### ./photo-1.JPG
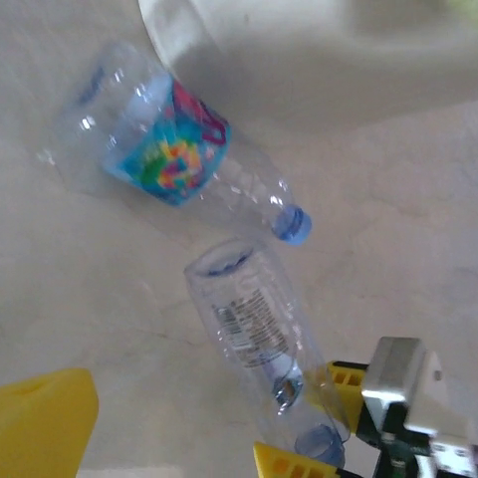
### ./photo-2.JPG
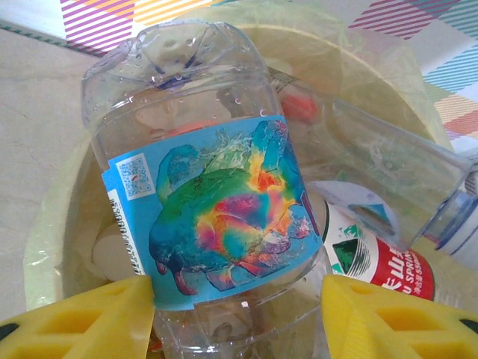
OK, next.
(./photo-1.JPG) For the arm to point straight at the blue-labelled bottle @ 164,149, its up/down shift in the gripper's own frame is two centimetres up.
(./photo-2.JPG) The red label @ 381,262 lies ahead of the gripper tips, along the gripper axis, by six centimetres.
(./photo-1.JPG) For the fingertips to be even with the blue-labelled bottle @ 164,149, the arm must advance fifteen centimetres.
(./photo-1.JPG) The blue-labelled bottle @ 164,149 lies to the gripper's left.
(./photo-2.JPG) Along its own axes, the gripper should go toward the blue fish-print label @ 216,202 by one centimetre left and three centimetres up.
